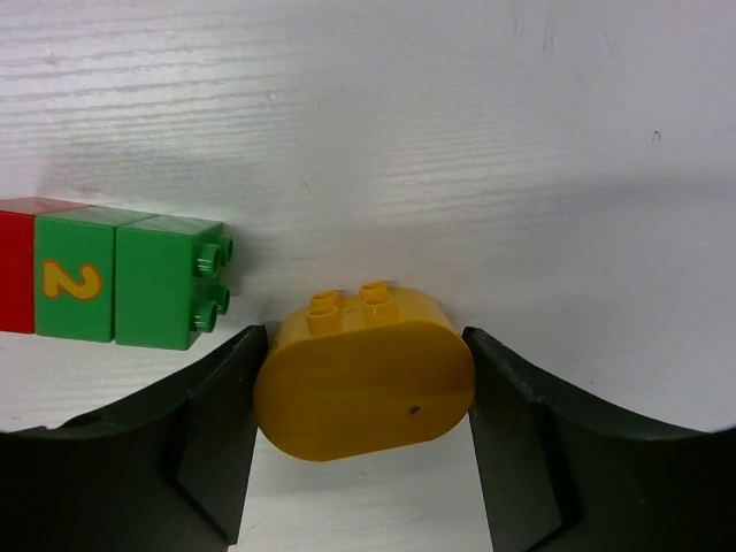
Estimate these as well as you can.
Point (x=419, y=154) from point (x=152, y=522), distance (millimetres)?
117
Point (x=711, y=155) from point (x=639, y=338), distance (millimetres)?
66
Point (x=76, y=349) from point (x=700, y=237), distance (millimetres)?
216
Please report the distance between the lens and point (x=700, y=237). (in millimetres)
156
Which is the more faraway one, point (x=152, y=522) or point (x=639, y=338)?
point (x=639, y=338)
